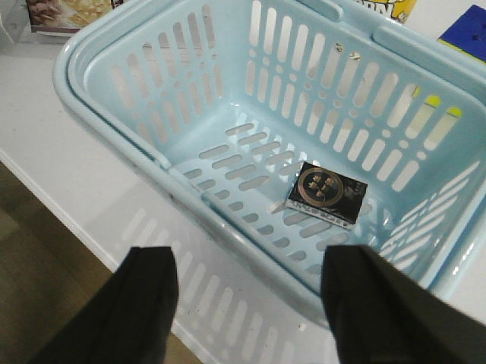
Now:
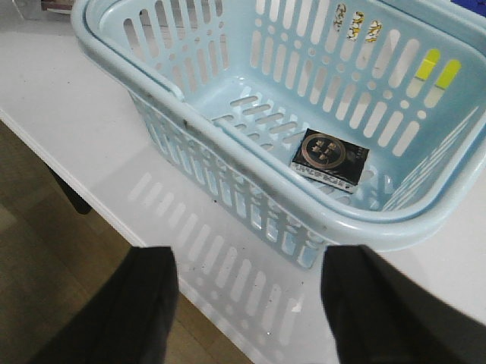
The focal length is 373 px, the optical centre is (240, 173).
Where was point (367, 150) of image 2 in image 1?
[365, 185]
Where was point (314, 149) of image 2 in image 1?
[310, 185]
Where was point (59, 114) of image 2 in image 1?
[52, 146]
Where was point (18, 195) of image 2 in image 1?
[20, 201]
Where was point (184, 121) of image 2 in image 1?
[171, 195]
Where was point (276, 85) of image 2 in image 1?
[273, 113]
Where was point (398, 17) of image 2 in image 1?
[395, 61]
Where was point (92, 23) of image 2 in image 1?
[76, 81]
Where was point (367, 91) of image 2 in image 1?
[365, 128]
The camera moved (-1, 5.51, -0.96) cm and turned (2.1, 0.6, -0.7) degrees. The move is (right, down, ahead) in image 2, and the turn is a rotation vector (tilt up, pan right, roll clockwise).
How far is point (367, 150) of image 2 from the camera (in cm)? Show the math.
In image 1: (365, 185)
Lens distortion: small
Corrected for the turn = (365, 185) rotated by (-2.1, -0.6, 0.7) degrees = (361, 200)
Disparity in y = 200 - 150 = 50 px
Pixels from centre = 200 - 173 = 27 px
Depth = (focal length · move down - pixels from centre · move ahead) / disparity = (373 · 5.51 - 27 · (-0.96)) / 50 = (2055.23 - (-25.92)) / 50 = 2081.15 / 50 = 41.6 cm
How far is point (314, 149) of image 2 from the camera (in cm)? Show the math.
In image 1: (310, 185)
Lens distortion: small
Corrected for the turn = (310, 185) rotated by (-2.1, -0.6, 0.7) degrees = (306, 200)
Disparity in y = 200 - 149 = 51 px
Pixels from centre = 200 - 173 = 27 px
Depth = (focal length · move down - pixels from centre · move ahead) / disparity = (373 · 5.51 - 27 · (-0.96)) / 51 = (2055.23 - (-25.92)) / 51 = 2081.15 / 51 = 40.8 cm
